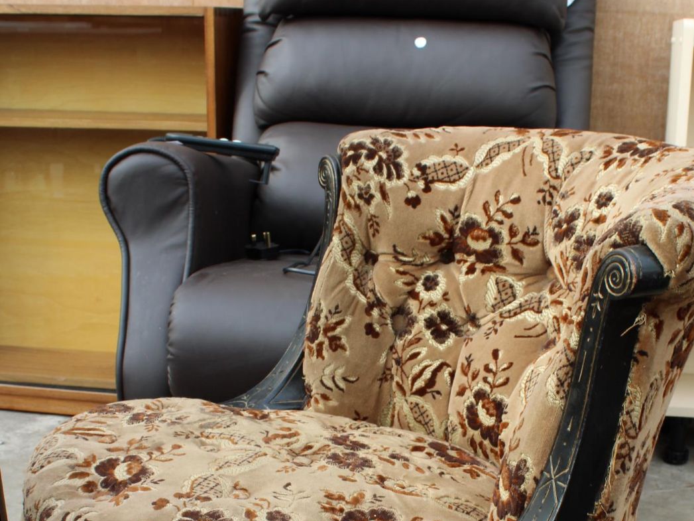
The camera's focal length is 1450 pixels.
sensor-to-brown leather recliner distance - 2.46 m
the reclining chair control handset distance from lens - 2.34 m
which nearer point [569, 469] or point [298, 68] - Point [569, 469]
point [520, 143] distance to camera - 1.77 m
